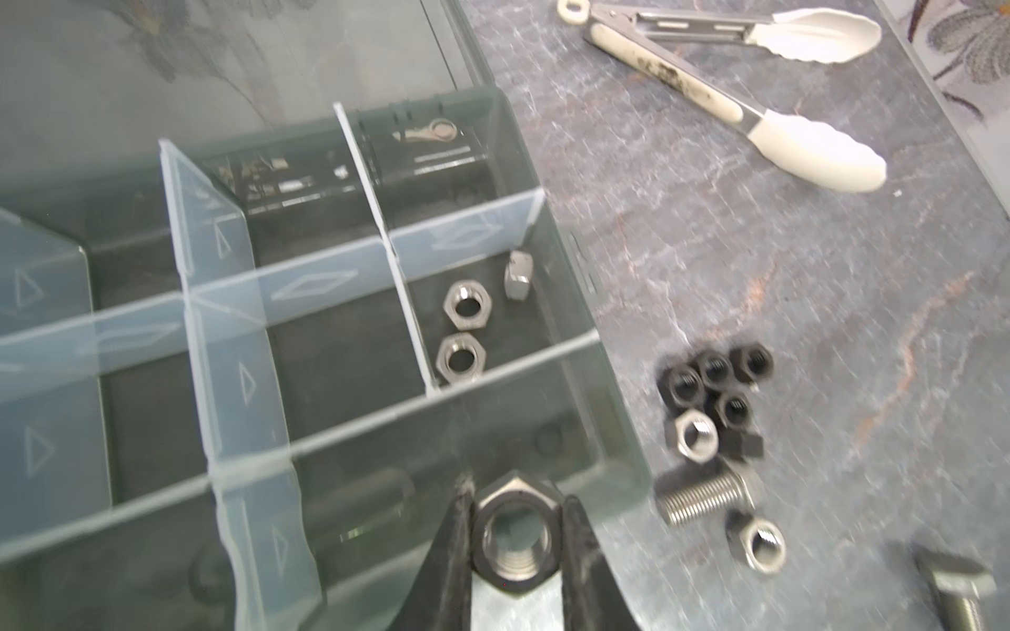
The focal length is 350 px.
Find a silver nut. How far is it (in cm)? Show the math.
Pixel: (468, 298)
Edges: (443, 305), (491, 305)
Size in the image = 491 - 443 = 48 px
Actual size ~ 2.5 cm
Depth = focal length * actual size / size in the image = 350 * 2.5 / 48 = 18.2 cm
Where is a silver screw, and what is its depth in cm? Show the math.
Pixel: (734, 489)
Edges: (656, 501), (759, 480)
Size in the image = sqrt((759 - 656)**2 + (501 - 480)**2) = 105 px
Actual size ~ 5.1 cm
Depth = focal length * actual size / size in the image = 350 * 5.1 / 105 = 17.0 cm
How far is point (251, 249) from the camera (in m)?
0.19
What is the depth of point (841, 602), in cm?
19.1
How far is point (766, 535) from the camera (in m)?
0.18
